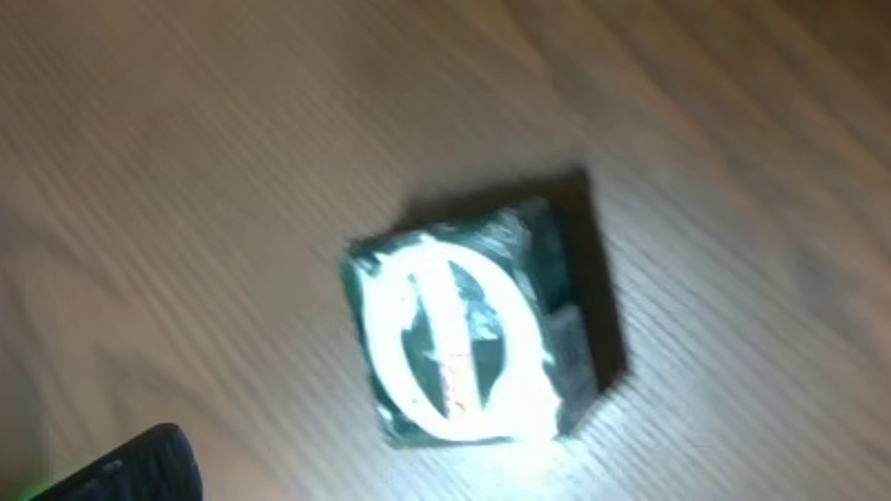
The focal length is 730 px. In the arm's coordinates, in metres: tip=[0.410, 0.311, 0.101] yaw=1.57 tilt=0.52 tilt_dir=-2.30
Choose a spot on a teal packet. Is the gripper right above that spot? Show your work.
Teal packet: at (471, 328)
Going straight down, the gripper lands at: (705, 299)
Offset right in the picture ≈ -0.060 m
Offset up in the picture ≈ -0.009 m
Picture right, in the arm's axes = (cos(yaw), sin(yaw)) = (cos(1.57), sin(1.57)) = (0.001, 1.000)
Picture up, in the arm's axes = (-sin(yaw), cos(yaw)) = (-1.000, 0.001)
Move = offset right * picture right + offset up * picture up = -0.060 * (0.001, 1.000) + (-0.009) * (-1.000, 0.001) = (0.009, -0.060) m
Target = tip + move = (0.410, 0.311) + (0.009, -0.060) = (0.419, 0.251) m
Length of the move = sqrt(0.009^2 + (-0.060)^2) = 0.061 m
Lined up (within 0.02 m)? 0.061 >= 0.02, so no
